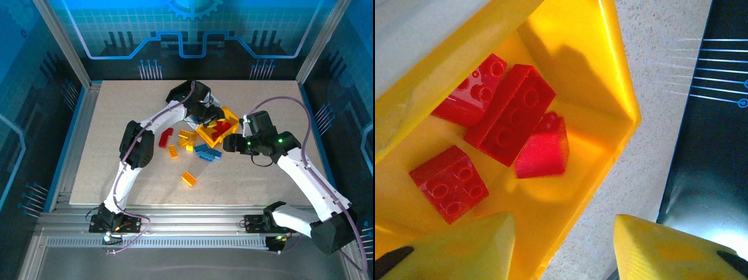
- Roughly how far is the yellow container at <567, 69> from the spot at pixel <409, 99> in the actual scene? Report lengths in centimeters. Leave out the unit.
= 11.5
- How far back from the lens is the yellow container at <567, 69>? Report lengths in centimeters. Leave out the unit.
= 16.0
- Tell me the distance from the viewpoint to the spot at pixel <610, 155>. Report lengths in centimeters. Leave out the unit.
= 15.7
